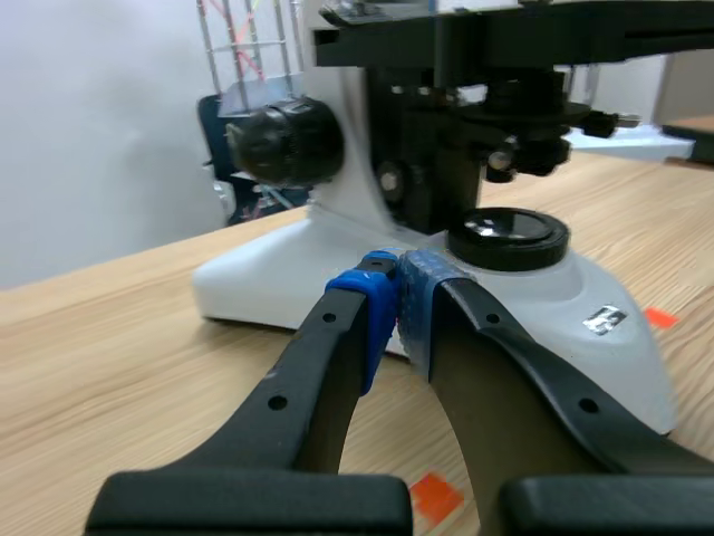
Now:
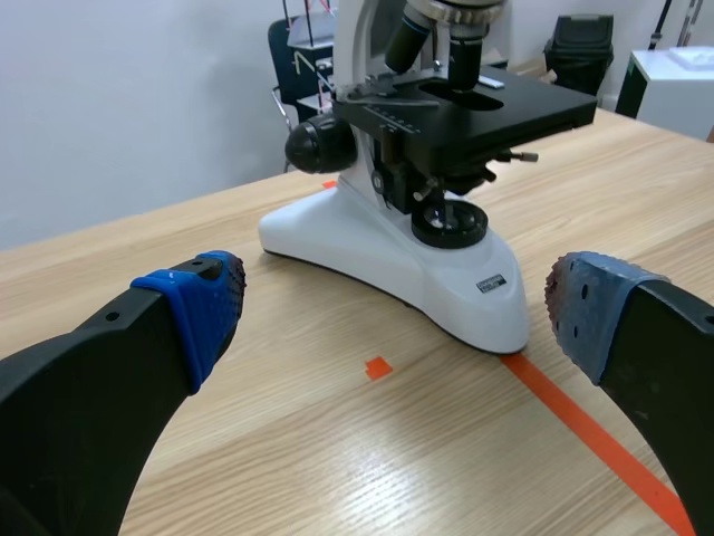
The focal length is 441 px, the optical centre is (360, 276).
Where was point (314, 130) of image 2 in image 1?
[281, 115]
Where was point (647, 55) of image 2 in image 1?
hidden
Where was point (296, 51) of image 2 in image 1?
[228, 124]
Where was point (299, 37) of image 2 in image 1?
[231, 108]
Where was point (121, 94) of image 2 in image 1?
[18, 171]
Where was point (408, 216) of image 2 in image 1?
[439, 233]
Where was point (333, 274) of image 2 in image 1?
hidden
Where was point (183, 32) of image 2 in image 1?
[99, 106]
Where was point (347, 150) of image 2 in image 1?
[330, 147]
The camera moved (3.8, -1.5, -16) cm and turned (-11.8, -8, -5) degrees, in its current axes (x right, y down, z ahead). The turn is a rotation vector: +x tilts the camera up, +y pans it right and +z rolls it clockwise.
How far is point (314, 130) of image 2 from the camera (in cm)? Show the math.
Match in image 1: (281, 115)
Lens distortion: small
Without the rotation = (281, 115) rotated by (11.8, 8, 5) degrees = (358, 1)
Parallax in y = 1 - 130 = -129 px
Pixels from centre = 1 - 276 = -275 px
Depth = (focal length * move down - pixels from centre * move ahead) / parallax = (441 * (-1.5) - (-275) * (-16)) / (-129) = (-661.5 - 4400) / (-129) = -5061.5 / (-129) = 39.2 cm
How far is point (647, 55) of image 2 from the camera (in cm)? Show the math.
Match in image 1: hidden, so can't triangulate
Depth by eye ~ 174.6 cm
